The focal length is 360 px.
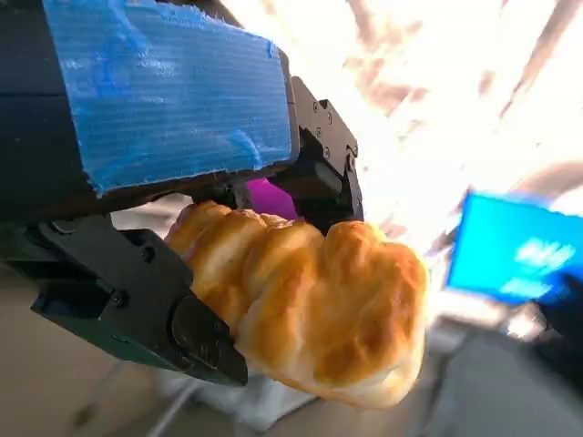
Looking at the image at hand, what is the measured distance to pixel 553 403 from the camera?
0.80m

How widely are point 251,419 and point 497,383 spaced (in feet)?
2.80

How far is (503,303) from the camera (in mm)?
1142

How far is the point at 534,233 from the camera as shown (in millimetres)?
1089

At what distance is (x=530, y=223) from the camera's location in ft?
3.56

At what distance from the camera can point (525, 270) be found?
1107 millimetres

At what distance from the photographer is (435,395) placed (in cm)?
97.5

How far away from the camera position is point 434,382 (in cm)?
100.8

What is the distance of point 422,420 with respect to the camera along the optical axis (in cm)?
100.8

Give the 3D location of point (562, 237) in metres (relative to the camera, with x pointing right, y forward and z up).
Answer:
(0.831, 1.080, -0.050)

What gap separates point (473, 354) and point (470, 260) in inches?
12.13

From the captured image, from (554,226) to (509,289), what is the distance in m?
0.23

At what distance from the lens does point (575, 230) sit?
107.3cm

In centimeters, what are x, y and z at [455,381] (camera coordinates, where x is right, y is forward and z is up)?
(43.5, 93.7, -42.4)

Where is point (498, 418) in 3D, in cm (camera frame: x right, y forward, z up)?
(50.5, 85.7, -47.9)

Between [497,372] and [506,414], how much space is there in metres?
0.09
